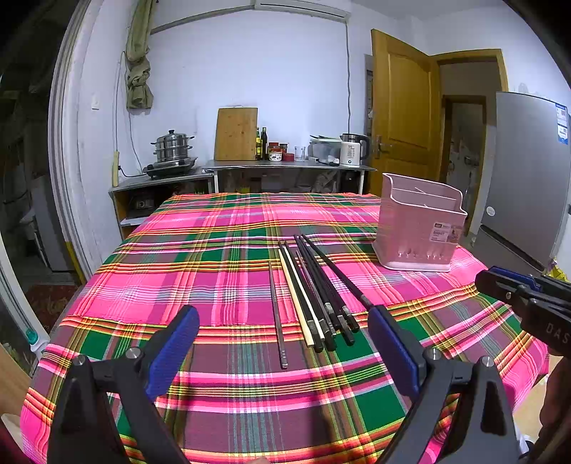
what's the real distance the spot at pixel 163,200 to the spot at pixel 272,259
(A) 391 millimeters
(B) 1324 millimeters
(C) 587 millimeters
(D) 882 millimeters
(B) 1324 millimeters
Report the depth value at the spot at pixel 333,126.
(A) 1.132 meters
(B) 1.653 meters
(B) 1.653 meters
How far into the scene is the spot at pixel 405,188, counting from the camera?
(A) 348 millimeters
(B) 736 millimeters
(A) 348 millimeters
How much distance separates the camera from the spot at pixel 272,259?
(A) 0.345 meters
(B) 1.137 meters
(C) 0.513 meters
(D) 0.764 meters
(A) 0.345 meters
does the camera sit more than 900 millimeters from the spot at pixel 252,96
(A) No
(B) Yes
(B) Yes
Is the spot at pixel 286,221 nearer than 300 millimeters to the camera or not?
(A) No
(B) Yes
(A) No
